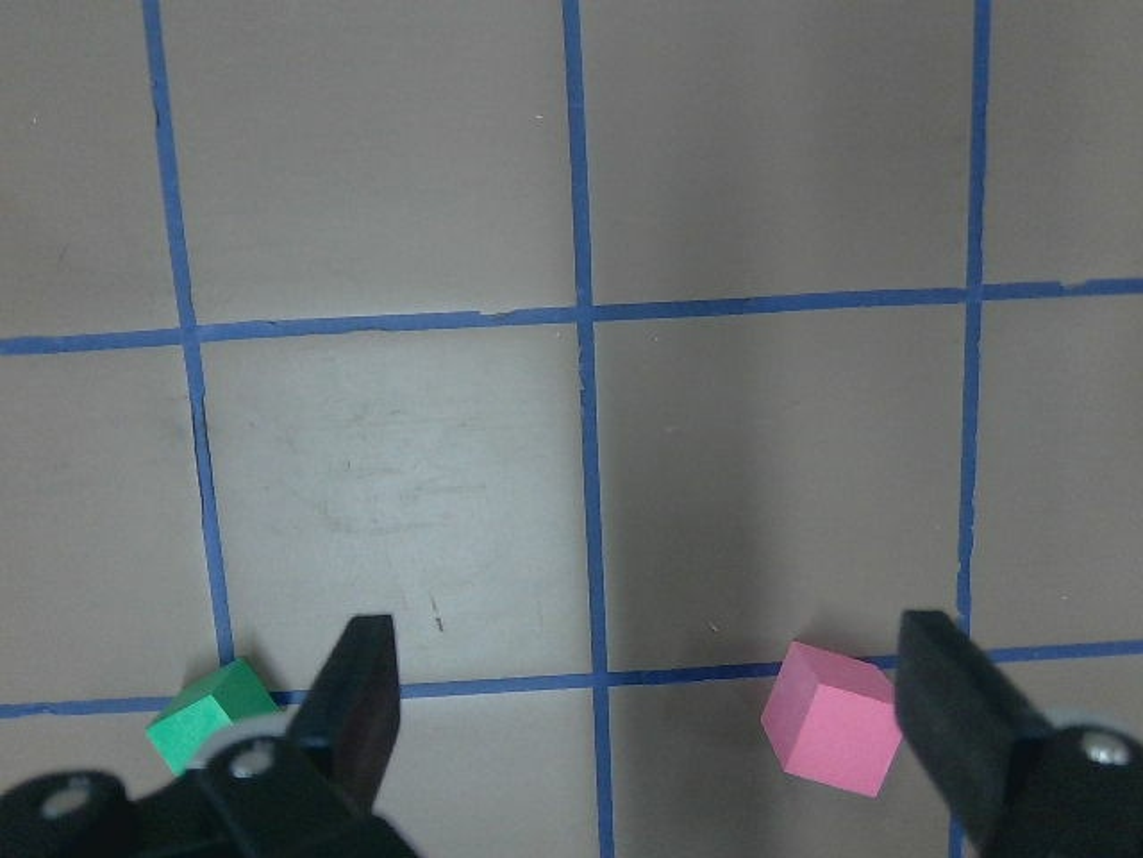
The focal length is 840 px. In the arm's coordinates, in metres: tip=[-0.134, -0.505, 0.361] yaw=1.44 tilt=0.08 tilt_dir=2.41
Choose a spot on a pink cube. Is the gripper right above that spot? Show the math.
Pink cube: pixel (831, 728)
Going straight down, the gripper lands at: (590, 408)
Error right in the picture ≈ 0.137 m
Error up in the picture ≈ -0.184 m
Picture right, in the arm's axes = (cos(yaw), sin(yaw)) = (cos(1.44), sin(1.44)) = (0.130, 0.991)
Picture up, in the arm's axes = (-sin(yaw), cos(yaw)) = (-0.991, 0.130)
Move = error right * picture right + error up * picture up = 0.137 * (0.130, 0.991) + (-0.184) * (-0.991, 0.130) = (0.200, 0.112) m
Goal = tip + move = (-0.134, -0.505) + (0.200, 0.112) = (0.066, -0.393) m
Distance to move = sqrt(0.200^2 + 0.112^2) = 0.229 m
Lined up (within 0.02 m)? 0.229 >= 0.02, so no
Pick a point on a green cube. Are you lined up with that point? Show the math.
Green cube: pixel (227, 696)
Going straight down, the gripper lands at: (590, 408)
Error right in the picture ≈ -0.220 m
Error up in the picture ≈ -0.166 m
Picture right, in the arm's axes = (cos(yaw), sin(yaw)) = (cos(1.44), sin(1.44)) = (0.130, 0.991)
Picture up, in the arm's axes = (-sin(yaw), cos(yaw)) = (-0.991, 0.130)
Move = error right * picture right + error up * picture up = -0.220 * (0.130, 0.991) + (-0.166) * (-0.991, 0.130) = (0.136, -0.240) m
Goal = tip + move = (-0.134, -0.505) + (0.136, -0.240) = (0.002, -0.745) m
Distance to move = sqrt(0.136^2 + (-0.240)^2) = 0.276 m
Lined up (within 0.02 m)? 0.276 >= 0.02, so no
